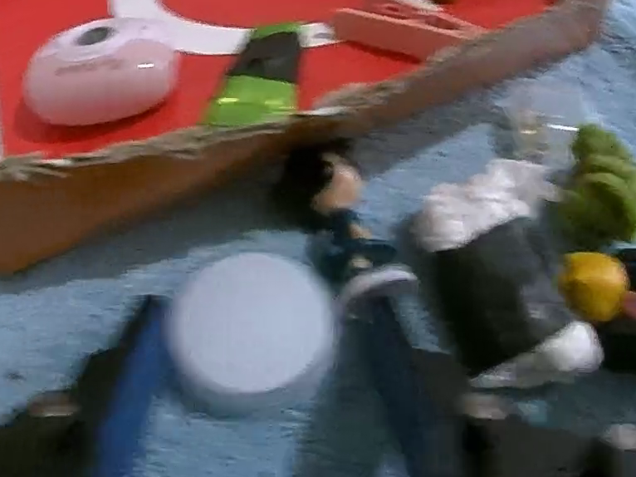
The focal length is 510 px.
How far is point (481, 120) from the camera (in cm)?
17.6
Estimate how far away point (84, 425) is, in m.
0.074
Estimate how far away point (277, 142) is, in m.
0.123
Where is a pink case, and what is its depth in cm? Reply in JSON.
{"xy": [99, 74], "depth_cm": 14.6}
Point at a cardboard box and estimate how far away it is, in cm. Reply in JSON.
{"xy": [114, 184], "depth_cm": 11.3}
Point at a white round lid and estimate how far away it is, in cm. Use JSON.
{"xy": [253, 335], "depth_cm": 11.1}
